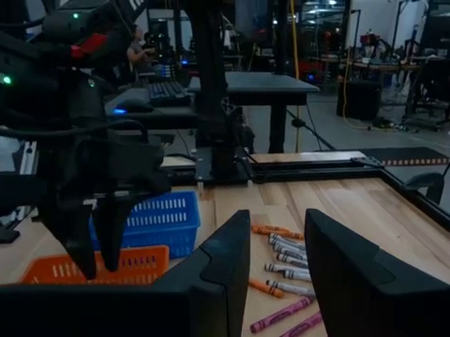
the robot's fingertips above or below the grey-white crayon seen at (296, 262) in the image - Above
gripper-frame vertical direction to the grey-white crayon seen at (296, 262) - Down
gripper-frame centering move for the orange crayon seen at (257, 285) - 2 millimetres right and 218 millimetres down
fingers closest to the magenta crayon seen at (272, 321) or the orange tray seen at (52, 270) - The magenta crayon
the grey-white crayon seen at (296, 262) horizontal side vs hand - Right
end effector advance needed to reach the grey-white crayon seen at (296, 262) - 263 millimetres
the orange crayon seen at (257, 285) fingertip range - 307 millimetres
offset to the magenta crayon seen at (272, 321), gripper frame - 17 millimetres right, 223 millimetres down and 163 millimetres forward
